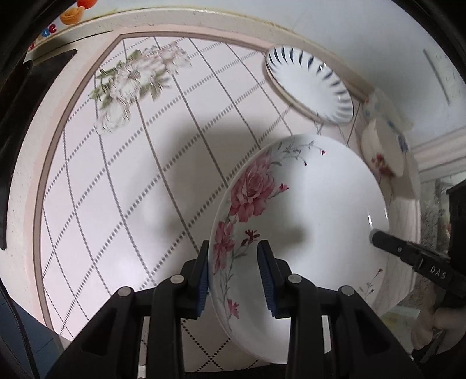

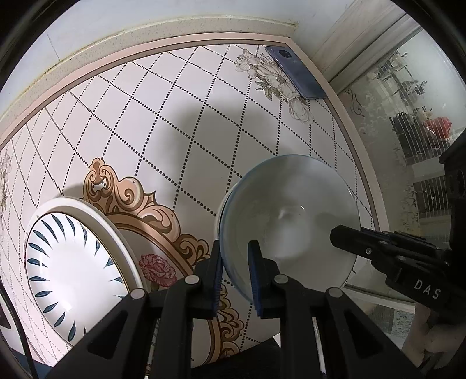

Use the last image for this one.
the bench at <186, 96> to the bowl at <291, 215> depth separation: 2.6 in.
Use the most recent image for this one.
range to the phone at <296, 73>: 10.9 in.
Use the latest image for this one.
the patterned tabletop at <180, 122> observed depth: 8.3 in.
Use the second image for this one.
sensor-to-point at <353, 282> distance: 22.2 in.
